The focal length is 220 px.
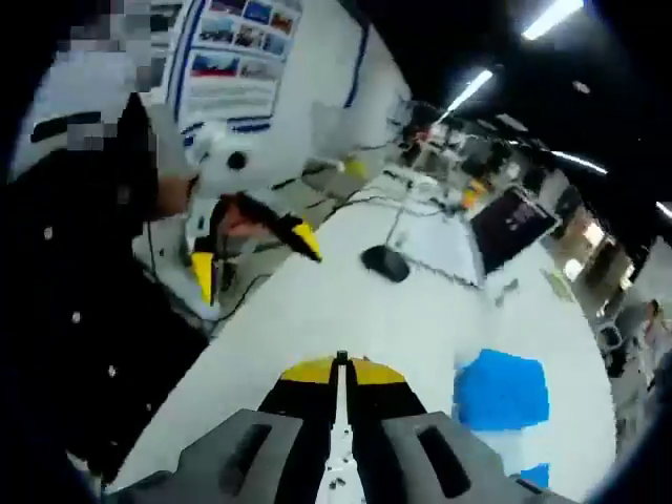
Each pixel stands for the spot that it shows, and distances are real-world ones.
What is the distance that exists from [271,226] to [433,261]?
379mm

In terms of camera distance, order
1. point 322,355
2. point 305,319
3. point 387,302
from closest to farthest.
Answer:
point 322,355 → point 305,319 → point 387,302

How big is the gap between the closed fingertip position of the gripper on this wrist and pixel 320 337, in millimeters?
174

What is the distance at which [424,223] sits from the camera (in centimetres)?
64.9

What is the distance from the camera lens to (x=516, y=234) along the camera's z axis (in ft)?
1.344

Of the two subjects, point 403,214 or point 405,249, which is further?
point 403,214

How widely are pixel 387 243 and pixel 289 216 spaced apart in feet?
0.984

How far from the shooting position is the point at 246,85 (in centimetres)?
113.9

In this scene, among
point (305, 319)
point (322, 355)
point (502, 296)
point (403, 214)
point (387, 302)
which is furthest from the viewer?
point (403, 214)

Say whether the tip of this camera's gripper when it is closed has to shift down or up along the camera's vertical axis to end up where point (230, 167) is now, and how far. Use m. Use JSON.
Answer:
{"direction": "up", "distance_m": 0.151}

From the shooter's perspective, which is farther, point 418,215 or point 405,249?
point 418,215

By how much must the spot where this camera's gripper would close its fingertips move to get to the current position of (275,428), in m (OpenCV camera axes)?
(-0.031, -0.003, -0.079)

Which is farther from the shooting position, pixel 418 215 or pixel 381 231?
pixel 418 215

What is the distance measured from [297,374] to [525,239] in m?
0.517

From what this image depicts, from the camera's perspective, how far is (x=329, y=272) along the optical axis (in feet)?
1.293

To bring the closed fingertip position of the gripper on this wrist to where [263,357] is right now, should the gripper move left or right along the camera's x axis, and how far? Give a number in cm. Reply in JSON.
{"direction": "left", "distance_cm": 10.8}

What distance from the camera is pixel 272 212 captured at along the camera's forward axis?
0.251m

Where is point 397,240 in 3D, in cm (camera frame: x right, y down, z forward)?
(13.1, -2.9, 50.6)

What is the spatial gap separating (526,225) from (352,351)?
0.483 meters

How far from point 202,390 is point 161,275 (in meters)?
0.323

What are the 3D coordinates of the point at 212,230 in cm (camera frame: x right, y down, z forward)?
(-13.6, -2.5, 20.7)

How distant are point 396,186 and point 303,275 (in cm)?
68.9

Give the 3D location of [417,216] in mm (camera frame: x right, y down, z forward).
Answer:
(242, -117, 670)

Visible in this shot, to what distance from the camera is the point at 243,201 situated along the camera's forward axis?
0.259 meters

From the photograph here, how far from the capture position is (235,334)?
25.5cm

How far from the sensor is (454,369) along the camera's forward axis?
27.9 cm

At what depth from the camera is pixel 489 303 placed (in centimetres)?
42.7
